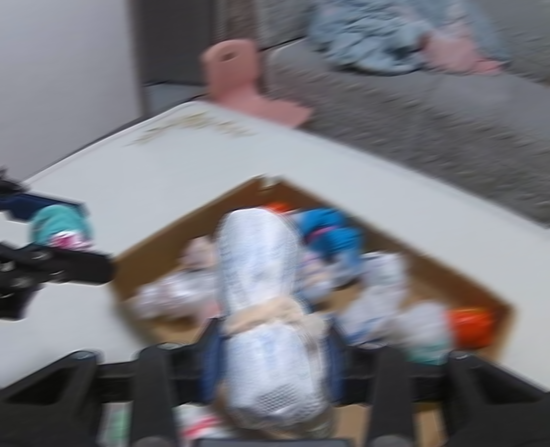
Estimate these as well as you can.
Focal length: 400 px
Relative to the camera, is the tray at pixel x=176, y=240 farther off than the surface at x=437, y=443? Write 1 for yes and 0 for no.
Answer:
1
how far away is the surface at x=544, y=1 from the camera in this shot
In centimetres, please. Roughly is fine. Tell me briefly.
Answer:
The surface at x=544, y=1 is at a depth of 113 centimeters.
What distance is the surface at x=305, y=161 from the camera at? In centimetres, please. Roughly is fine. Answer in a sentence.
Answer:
Along the camera's viewing axis, the surface at x=305, y=161 is 60 centimeters out.
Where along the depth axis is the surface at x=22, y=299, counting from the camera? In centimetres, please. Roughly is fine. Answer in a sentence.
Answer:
Measured from the camera, the surface at x=22, y=299 is 14 centimeters away.
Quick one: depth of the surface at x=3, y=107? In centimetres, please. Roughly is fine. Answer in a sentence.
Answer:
In camera coordinates, the surface at x=3, y=107 has a depth of 112 centimeters.
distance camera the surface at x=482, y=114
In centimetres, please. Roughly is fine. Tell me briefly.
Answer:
The surface at x=482, y=114 sits 104 centimeters from the camera.
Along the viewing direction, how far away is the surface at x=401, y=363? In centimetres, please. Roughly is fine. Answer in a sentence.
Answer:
The distance from the camera to the surface at x=401, y=363 comes out to 9 centimeters.
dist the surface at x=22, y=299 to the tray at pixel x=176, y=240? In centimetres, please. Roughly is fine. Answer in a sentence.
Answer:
distance from the surface at x=22, y=299 to the tray at pixel x=176, y=240 is roughly 27 centimeters
